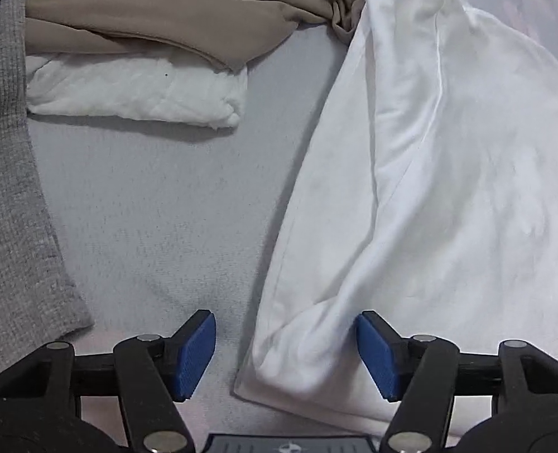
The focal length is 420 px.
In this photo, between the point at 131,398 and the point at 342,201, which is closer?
the point at 131,398

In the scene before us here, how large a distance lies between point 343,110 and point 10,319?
158 millimetres

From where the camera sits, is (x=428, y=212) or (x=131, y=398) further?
(x=428, y=212)

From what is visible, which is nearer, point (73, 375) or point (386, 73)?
point (73, 375)

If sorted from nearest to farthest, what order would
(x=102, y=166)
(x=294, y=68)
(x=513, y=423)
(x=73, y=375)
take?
1. (x=513, y=423)
2. (x=73, y=375)
3. (x=102, y=166)
4. (x=294, y=68)

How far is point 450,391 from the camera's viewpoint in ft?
0.23

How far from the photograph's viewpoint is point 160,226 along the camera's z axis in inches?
5.96

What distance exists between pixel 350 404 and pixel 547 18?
0.54m

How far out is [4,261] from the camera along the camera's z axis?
0.12 metres

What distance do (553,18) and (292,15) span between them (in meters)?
0.46

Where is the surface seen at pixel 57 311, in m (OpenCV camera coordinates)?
(-0.074, 0.029, 0.120)

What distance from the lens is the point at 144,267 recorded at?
0.470ft

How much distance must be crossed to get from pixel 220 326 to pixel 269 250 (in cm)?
3.7

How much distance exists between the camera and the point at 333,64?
21.6cm

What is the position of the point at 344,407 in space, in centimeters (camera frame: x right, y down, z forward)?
(2.3, 6.6, 13.8)

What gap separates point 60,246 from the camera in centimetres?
13.2

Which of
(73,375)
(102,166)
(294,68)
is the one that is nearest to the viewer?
(73,375)

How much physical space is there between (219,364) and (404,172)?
0.11 m

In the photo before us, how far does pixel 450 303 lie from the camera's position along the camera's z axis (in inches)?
6.34

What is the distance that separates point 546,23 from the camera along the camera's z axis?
1.278 feet

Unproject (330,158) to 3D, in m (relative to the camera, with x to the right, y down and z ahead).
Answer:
(0.021, -0.028, 0.168)

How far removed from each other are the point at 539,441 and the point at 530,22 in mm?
475

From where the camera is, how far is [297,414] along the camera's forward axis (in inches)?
5.49
